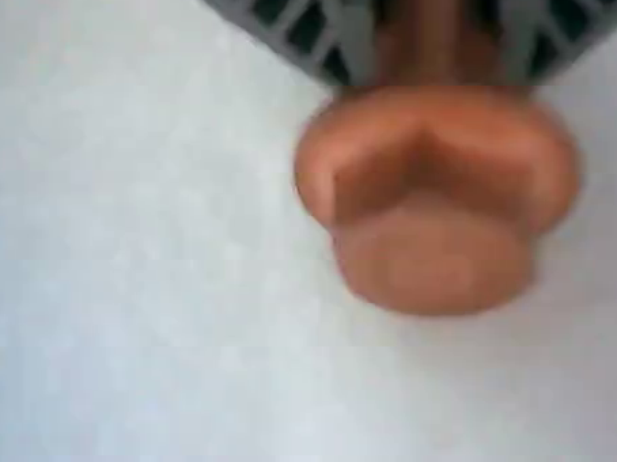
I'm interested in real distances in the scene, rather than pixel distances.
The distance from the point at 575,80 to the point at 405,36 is 0.038 m.
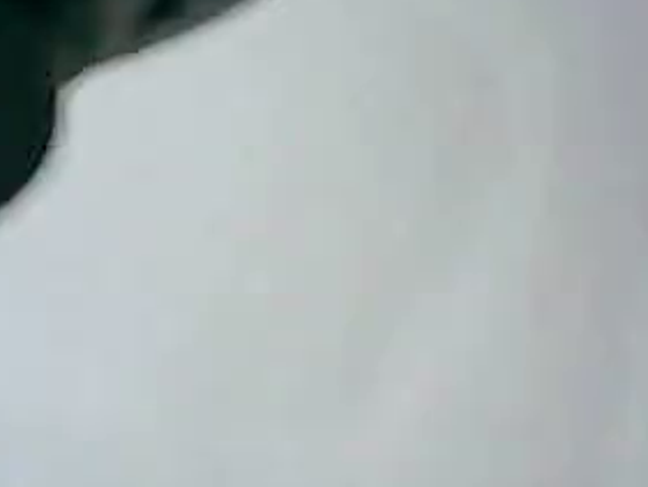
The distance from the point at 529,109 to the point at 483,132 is 0.009 m.
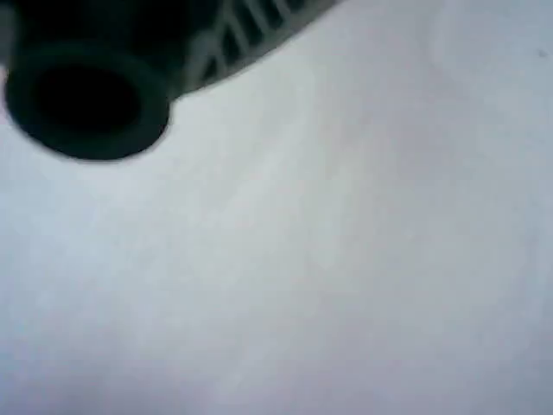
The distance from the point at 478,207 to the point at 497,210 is 0.010 m.
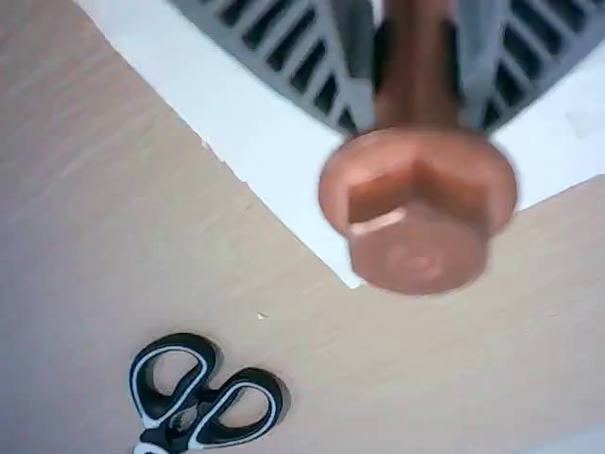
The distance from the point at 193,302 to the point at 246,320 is 0.031 m.
